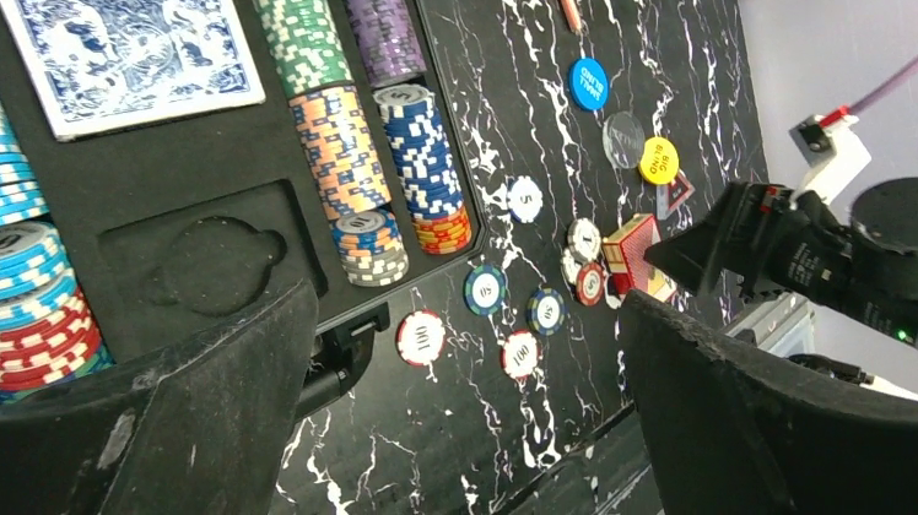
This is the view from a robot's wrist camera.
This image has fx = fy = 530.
Please report the distance between the fingertips and the blue card deck. Round it.
~20 centimeters.
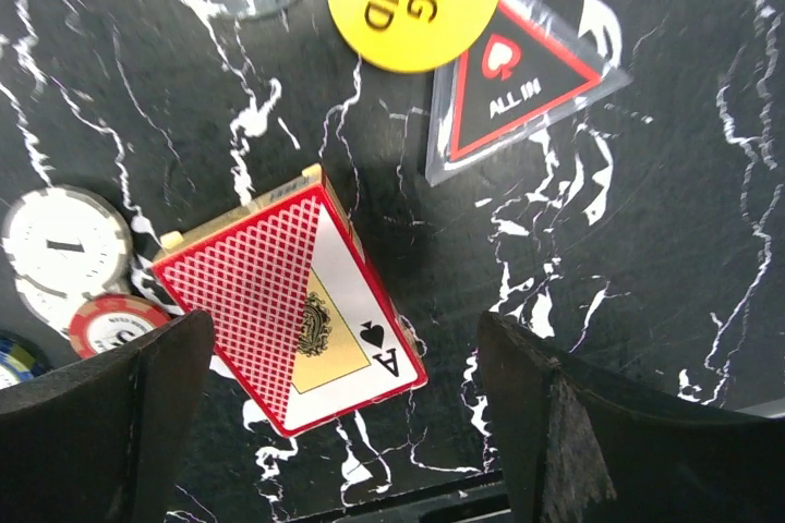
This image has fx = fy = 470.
Please report the distance between the fingertips and the red card deck. Round it.
~3 centimeters.
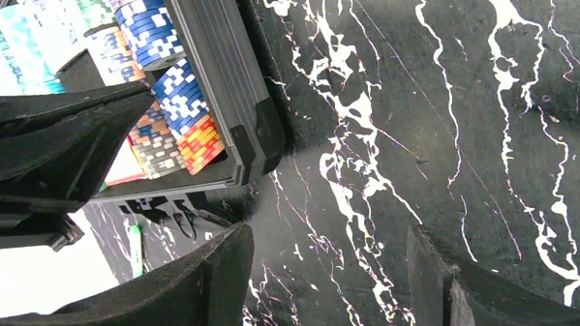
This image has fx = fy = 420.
Please report the distance between the fingertips and the case at <219, 63>. Round it.
~16 centimeters.
